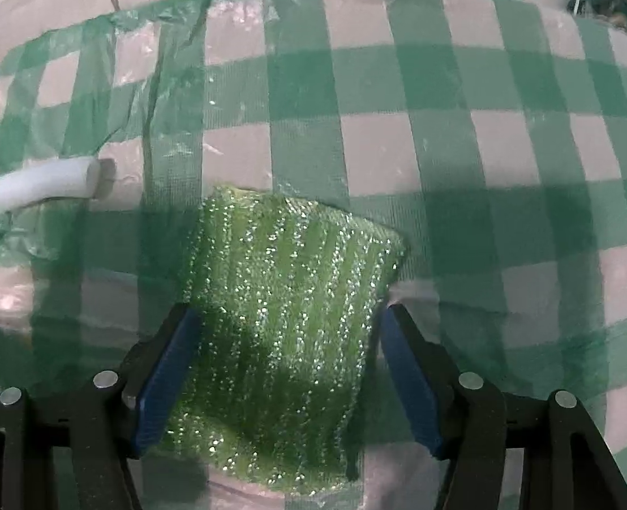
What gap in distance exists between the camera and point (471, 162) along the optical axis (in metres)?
0.134

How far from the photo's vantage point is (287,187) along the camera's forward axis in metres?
0.137

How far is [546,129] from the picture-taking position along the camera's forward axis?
13.2cm

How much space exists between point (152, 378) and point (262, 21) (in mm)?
157

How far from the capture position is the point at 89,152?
141mm

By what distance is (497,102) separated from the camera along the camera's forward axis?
13.5 centimetres

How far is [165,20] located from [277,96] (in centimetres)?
8.1

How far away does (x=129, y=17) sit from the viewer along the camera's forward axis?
14.2cm

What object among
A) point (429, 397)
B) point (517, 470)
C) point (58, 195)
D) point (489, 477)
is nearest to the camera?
point (489, 477)

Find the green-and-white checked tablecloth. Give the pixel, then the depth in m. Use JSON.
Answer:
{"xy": [503, 152], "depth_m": 0.134}

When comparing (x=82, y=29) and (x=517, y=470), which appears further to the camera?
(x=82, y=29)

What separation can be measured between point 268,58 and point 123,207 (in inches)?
3.71

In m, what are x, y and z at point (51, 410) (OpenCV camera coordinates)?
(-0.063, 0.040, 0.062)

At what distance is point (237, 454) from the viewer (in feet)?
0.382

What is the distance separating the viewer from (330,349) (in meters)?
0.124

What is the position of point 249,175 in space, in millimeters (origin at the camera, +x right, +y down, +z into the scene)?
(-26, -32, 138)

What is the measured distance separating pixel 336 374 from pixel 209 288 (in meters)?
0.057
